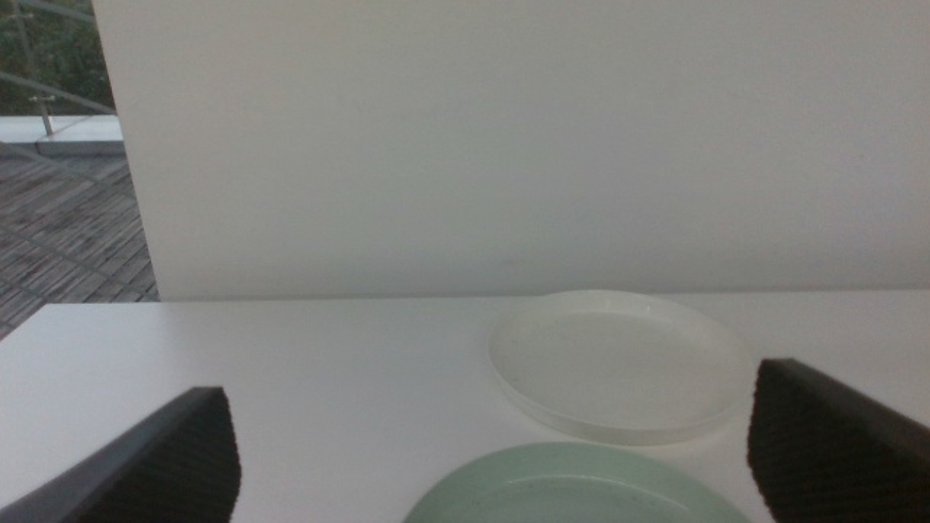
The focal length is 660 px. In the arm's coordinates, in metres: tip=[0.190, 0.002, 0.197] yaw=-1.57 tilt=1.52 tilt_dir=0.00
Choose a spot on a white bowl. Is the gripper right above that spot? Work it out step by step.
White bowl: pixel (622, 362)
Where the gripper would land: below the image
Offset right in the image ≈ 0.116 m
Offset up in the image ≈ 0.320 m
Image right, in the arm's axes = (cos(yaw), sin(yaw)) = (cos(-1.57), sin(-1.57)) = (0.001, -1.000)
Image up, in the arm's axes = (-sin(yaw), cos(yaw)) = (1.000, 0.001)
Move = offset right × image right + offset up × image up = 0.116 × (0.001, -1.000) + 0.320 × (1.000, 0.001) = (0.320, -0.116) m
Target = tip + move = (0.190, 0.002) + (0.320, -0.116) = (0.510, -0.114) m
Distance to move = √(0.320² + (-0.116)²) = 0.340 m
Lined up (within 0.02 m)? 0.340 ≥ 0.02, so no
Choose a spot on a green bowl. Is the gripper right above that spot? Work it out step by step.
Green bowl: pixel (583, 488)
Where the gripper would land: below the image
Offset right in the image ≈ 0.064 m
Offset up in the image ≈ 0.185 m
Image right, in the arm's axes = (cos(yaw), sin(yaw)) = (cos(-1.57), sin(-1.57)) = (0.001, -1.000)
Image up, in the arm's axes = (-sin(yaw), cos(yaw)) = (1.000, 0.001)
Move = offset right × image right + offset up × image up = 0.064 × (0.001, -1.000) + 0.185 × (1.000, 0.001) = (0.185, -0.064) m
Target = tip + move = (0.190, 0.002) + (0.185, -0.064) = (0.375, -0.062) m
Distance to move = √(0.185² + (-0.064)²) = 0.196 m
Lined up (within 0.02 m)? 0.196 ≥ 0.02, so no
